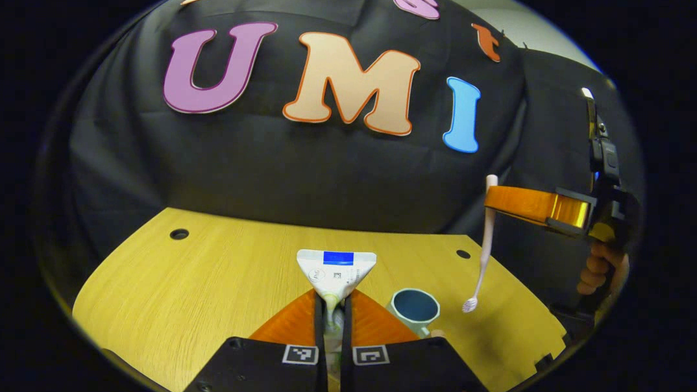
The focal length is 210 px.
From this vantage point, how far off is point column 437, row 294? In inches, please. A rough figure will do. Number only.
15
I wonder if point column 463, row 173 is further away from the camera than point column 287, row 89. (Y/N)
Y
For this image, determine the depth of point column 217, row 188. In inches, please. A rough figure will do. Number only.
18
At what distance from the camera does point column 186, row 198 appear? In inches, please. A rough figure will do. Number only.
18
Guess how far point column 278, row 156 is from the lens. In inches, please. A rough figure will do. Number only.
19
